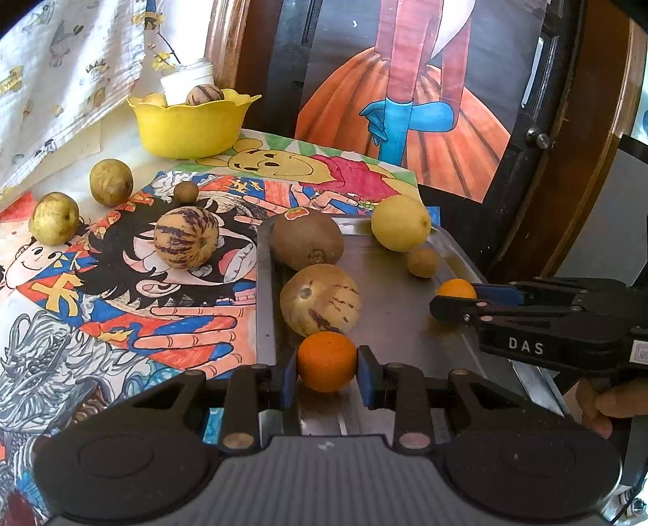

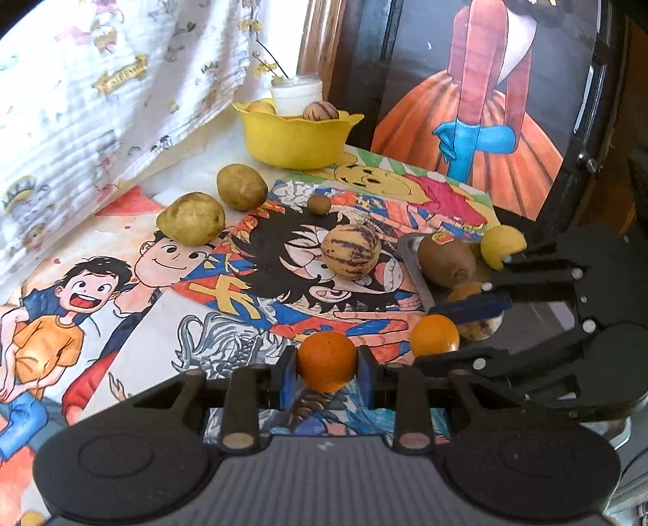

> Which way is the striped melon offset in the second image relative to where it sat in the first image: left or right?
Right
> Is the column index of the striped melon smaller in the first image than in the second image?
Yes
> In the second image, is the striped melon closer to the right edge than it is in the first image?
Yes
